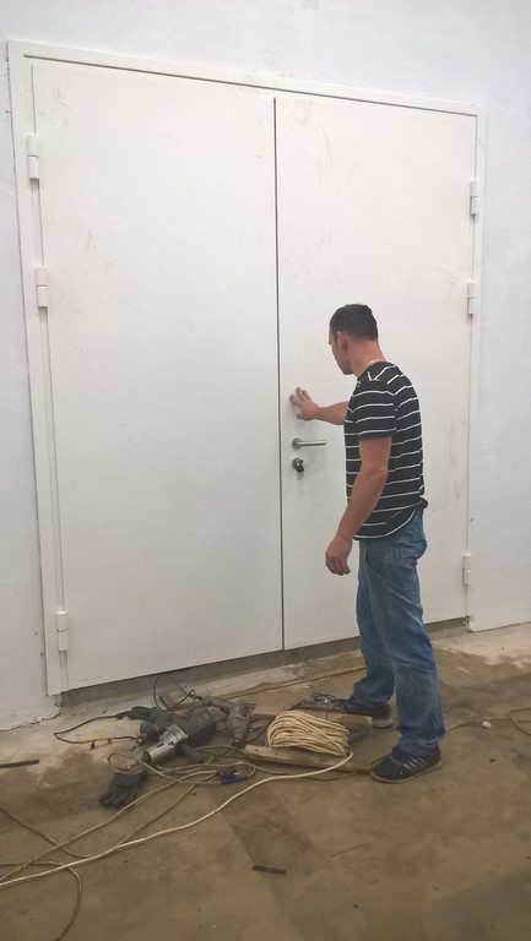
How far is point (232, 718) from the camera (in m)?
3.117
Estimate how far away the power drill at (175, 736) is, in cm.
300.0
